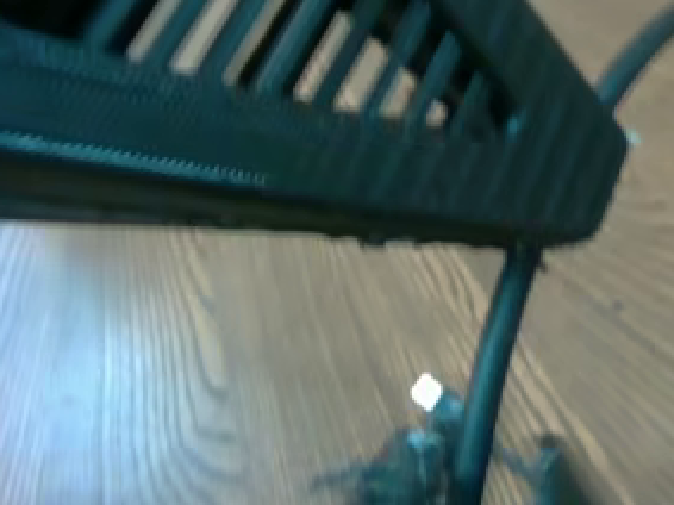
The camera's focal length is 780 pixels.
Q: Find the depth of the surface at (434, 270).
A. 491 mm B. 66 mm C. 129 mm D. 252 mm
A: A
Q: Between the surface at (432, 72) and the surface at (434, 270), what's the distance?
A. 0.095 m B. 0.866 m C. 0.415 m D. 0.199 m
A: C
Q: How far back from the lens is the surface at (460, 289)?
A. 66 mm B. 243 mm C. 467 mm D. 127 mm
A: C
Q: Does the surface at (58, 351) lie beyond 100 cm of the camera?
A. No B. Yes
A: A
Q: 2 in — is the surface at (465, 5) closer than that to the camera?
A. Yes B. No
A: B
